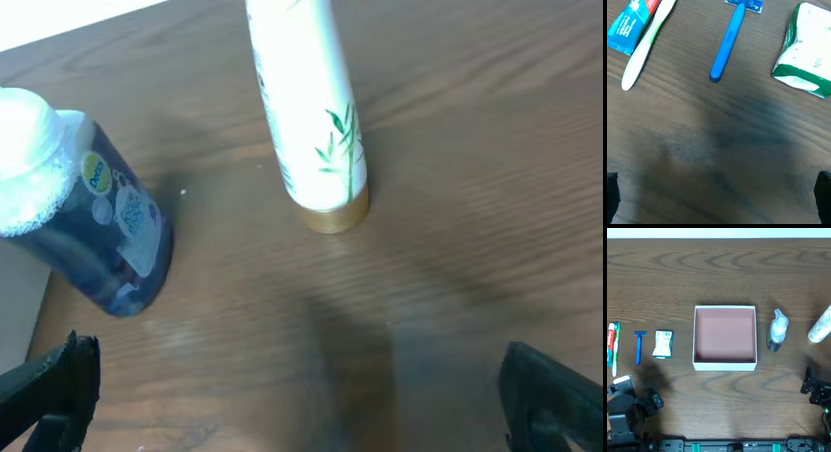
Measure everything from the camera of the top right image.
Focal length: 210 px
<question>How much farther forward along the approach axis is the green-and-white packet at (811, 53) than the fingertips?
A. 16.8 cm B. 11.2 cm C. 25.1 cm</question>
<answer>B</answer>
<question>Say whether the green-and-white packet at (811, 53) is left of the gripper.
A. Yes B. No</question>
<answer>B</answer>
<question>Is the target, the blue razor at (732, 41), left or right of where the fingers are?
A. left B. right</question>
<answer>B</answer>
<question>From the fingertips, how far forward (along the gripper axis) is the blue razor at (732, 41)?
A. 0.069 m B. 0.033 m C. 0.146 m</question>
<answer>C</answer>
